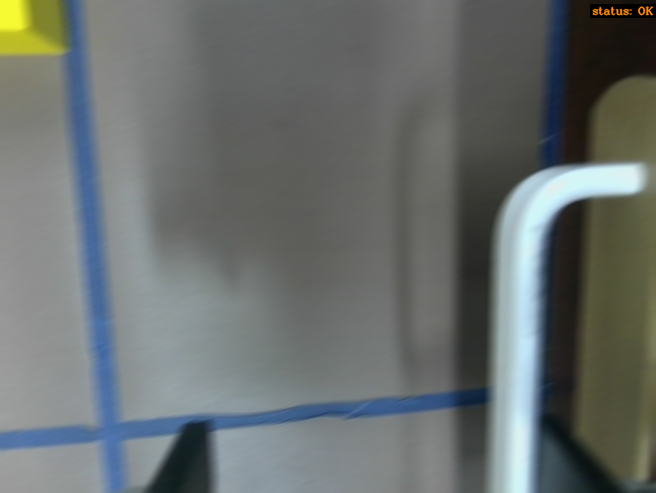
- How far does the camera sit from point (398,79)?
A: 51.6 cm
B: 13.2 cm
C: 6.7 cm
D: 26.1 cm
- D
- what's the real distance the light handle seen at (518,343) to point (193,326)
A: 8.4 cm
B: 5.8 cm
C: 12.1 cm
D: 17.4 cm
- D
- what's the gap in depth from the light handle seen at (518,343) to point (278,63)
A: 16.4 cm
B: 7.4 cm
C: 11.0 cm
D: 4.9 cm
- C
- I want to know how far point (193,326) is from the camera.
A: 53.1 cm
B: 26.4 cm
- B
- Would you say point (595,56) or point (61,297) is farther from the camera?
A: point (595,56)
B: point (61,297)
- B
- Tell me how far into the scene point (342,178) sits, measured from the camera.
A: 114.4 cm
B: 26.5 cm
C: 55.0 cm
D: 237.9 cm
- B
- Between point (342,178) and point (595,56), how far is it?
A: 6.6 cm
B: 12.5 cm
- B
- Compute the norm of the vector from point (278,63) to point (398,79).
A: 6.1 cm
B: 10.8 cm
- A
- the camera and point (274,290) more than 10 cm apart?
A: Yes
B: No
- A
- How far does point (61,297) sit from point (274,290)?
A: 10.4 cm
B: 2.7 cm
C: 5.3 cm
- A
